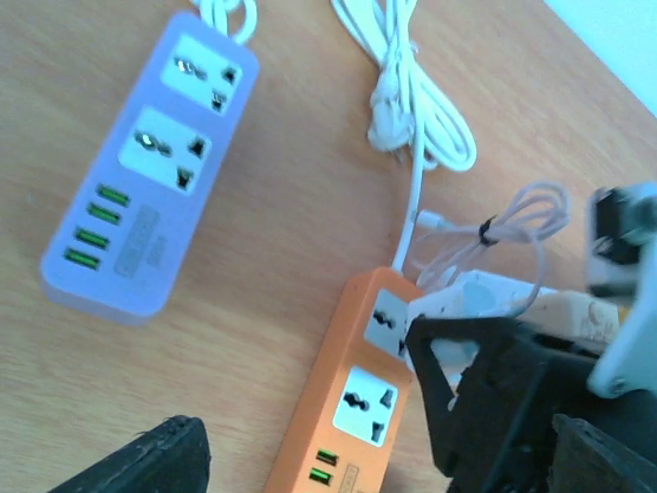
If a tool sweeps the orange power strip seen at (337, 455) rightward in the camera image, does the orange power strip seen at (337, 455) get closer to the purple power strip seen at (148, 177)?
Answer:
no
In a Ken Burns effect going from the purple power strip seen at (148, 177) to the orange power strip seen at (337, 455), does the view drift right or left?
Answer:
right
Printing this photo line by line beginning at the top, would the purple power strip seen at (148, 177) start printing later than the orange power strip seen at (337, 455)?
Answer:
no
